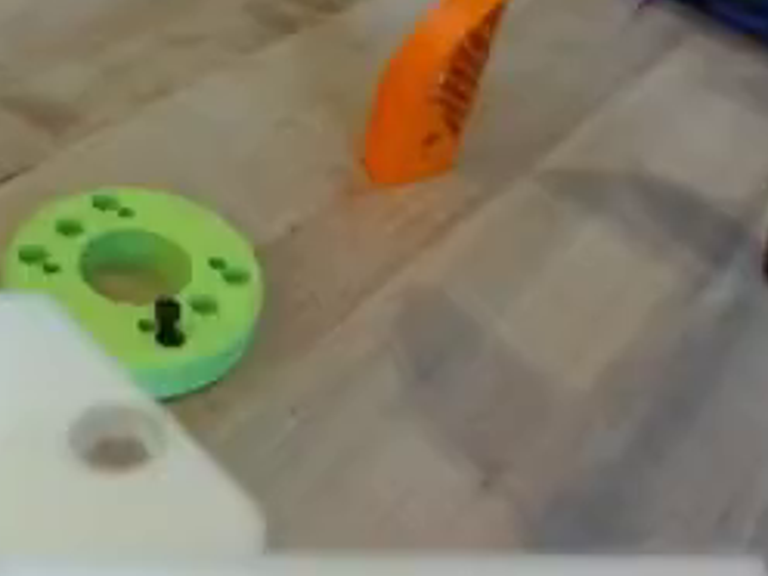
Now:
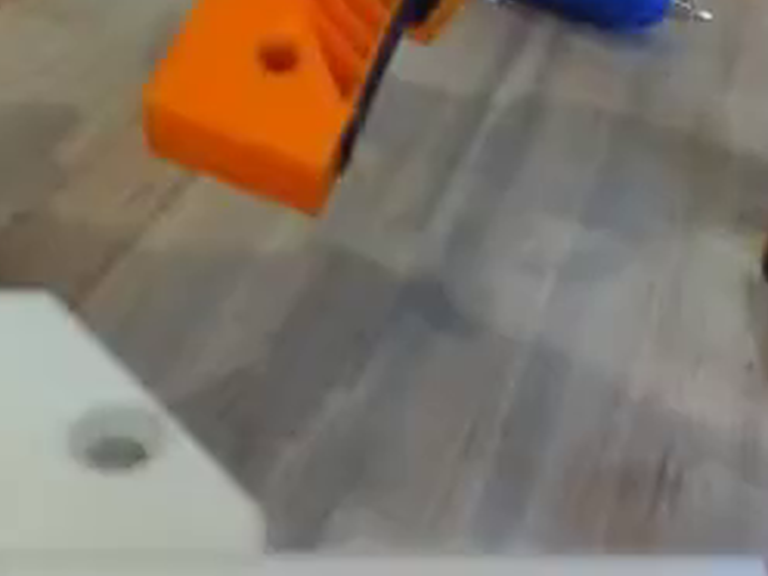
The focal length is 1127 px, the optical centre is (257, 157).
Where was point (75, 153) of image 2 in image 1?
[354, 175]
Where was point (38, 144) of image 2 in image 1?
[320, 162]
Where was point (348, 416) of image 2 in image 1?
[596, 471]
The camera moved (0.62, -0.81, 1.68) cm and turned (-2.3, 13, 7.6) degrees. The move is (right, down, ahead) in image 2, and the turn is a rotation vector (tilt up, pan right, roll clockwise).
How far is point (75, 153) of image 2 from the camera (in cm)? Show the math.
Same point in image 1: (354, 175)
Lens distortion: small
Without the rotation = (354, 175) rotated by (2.3, -13, -7.6) degrees = (96, 134)
Parallax in x = 96 − 75 = 21 px
Pixels from centre = 96 − 257 = -161 px
Depth = (focal length × move right − pixels from centre × move ahead) / parallax = (1127 × 0.62 − (-161) × 1.68) / 21 = (698.74 − (-270.48)) / 21 = 969.22 / 21 = 46.2 cm
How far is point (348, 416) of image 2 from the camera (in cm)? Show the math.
Same point in image 1: (596, 471)
Lens distortion: small
Without the rotation = (596, 471) rotated by (2.3, -13, -7.6) degrees = (363, 382)
Parallax in y = 382 − 416 = -34 px
Pixels from centre = 382 − 157 = 225 px
Depth = (focal length × move down − pixels from centre × move ahead) / parallax = (1127 × (-0.81) − 225 × 1.68) / (-34) = (-912.87 − 378) / (-34) = -1290.87 / (-34) = 38.0 cm
